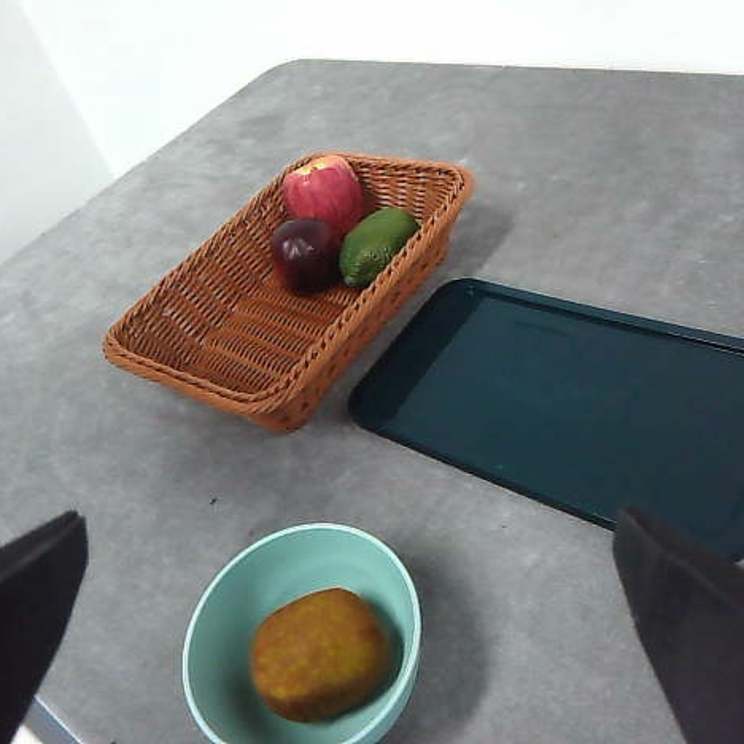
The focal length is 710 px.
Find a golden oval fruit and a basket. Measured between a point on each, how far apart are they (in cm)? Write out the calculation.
Golden oval fruit: at (323, 654), depth ≈ 34.5 cm
Basket: at (244, 333), depth ≈ 59.8 cm
Difference across the image ≈ 18.1 cm
Depth difference = 59.8 − 34.5 = 25.3 cm
Distance = √(difference across the image² + depth difference²) = √(18.1² + 25.3²) = 31.1 cm
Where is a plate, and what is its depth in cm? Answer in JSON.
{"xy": [592, 412], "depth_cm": 45.7}
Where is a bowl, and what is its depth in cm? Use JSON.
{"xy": [228, 619], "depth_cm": 37.5}
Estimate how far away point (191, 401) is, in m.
0.57
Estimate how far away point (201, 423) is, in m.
0.55
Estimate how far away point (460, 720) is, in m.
0.35
